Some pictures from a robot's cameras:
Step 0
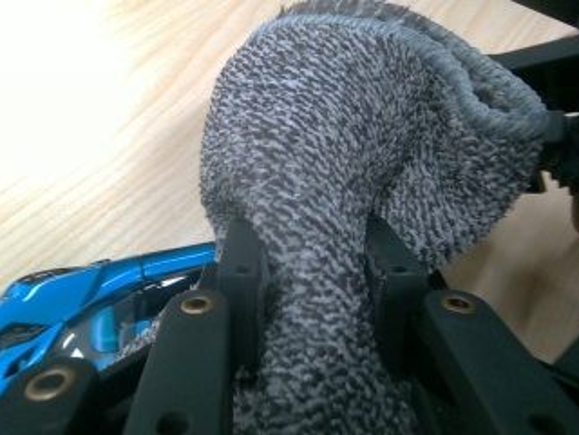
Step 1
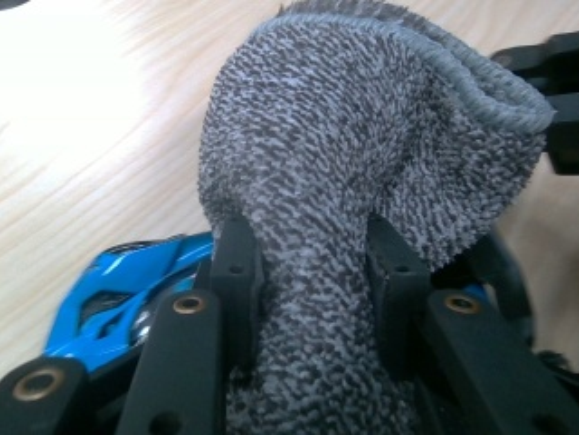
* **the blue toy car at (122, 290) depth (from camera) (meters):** 0.13
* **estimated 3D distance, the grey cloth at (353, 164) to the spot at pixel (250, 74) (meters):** 0.04
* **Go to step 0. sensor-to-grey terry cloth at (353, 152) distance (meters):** 0.09
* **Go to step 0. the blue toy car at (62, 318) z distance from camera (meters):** 0.12
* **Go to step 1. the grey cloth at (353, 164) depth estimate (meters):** 0.09
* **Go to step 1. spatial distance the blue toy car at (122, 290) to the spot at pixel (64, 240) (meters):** 0.05
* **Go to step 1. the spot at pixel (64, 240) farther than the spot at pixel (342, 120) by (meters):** 0.06
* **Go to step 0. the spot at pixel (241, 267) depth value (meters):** 0.08
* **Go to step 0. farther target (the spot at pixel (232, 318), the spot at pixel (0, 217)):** spot at pixel (0, 217)
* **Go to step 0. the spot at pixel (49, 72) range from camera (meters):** 0.20
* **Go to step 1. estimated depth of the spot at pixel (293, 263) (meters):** 0.08
